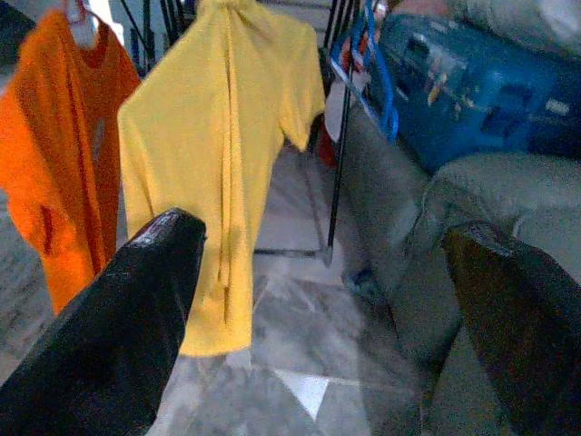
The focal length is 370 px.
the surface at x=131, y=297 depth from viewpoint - 63 mm
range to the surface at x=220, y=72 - 462 mm
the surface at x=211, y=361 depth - 853 mm
